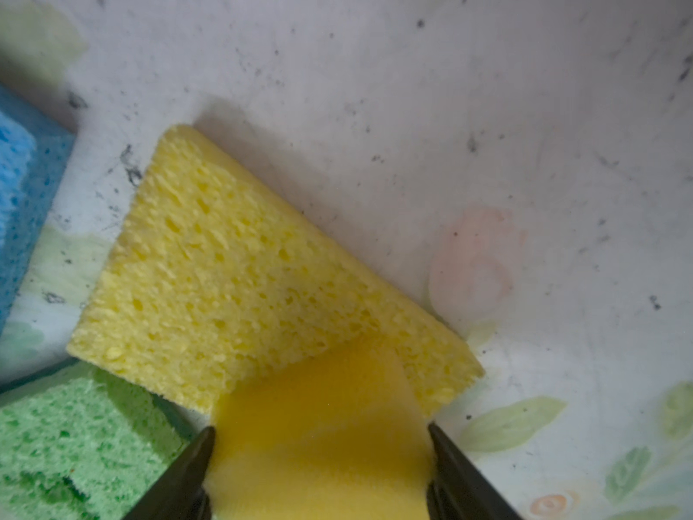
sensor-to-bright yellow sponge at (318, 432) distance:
73 millimeters
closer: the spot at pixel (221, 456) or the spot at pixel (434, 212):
the spot at pixel (221, 456)
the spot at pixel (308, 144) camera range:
86 millimeters
